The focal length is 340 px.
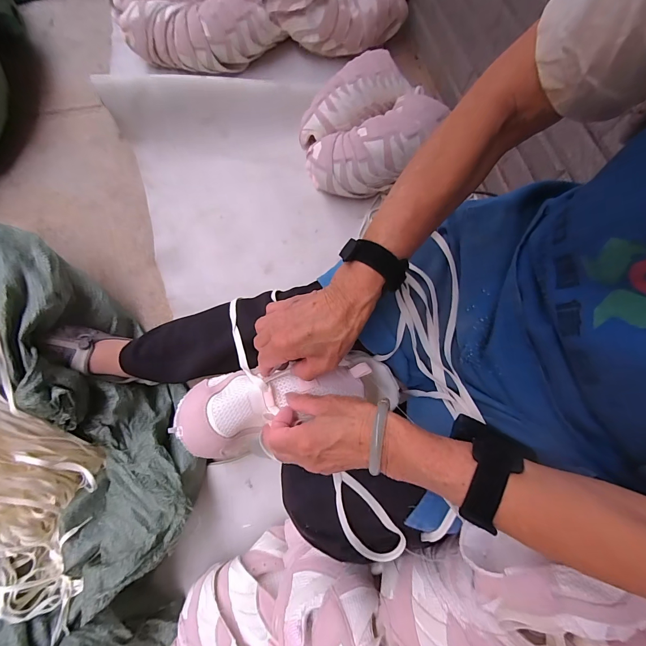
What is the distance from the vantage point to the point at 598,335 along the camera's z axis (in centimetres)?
25.2

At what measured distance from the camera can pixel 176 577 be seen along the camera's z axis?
59.6 cm

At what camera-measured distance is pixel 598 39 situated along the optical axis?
0.195 metres

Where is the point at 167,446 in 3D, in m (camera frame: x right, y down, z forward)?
(-0.281, 0.224, 0.618)

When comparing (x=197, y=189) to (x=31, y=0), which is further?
(x=31, y=0)

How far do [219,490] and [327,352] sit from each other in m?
0.475

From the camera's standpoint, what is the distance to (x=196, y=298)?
0.738 metres

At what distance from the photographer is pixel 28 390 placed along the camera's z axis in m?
0.504

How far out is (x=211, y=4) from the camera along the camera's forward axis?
0.863m

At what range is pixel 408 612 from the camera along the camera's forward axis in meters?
0.381

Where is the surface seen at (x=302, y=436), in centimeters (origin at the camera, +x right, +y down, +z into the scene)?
(-1.7, 9.9, 29.2)

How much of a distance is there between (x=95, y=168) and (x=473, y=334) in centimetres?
97.3

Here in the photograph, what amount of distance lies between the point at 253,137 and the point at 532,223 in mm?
732

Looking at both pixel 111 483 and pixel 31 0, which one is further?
pixel 31 0

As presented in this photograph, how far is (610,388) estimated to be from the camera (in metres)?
0.247

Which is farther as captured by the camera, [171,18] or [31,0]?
[31,0]

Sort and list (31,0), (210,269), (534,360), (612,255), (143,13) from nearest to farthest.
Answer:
(612,255) → (534,360) → (210,269) → (143,13) → (31,0)

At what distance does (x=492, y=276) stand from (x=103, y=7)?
1438 millimetres

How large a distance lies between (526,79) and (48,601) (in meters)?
0.881

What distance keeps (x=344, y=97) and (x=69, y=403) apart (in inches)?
32.36

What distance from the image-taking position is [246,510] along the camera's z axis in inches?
25.09

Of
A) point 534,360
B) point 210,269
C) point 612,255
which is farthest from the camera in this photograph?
point 210,269

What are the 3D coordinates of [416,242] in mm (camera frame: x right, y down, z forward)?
(82, -70, 293)
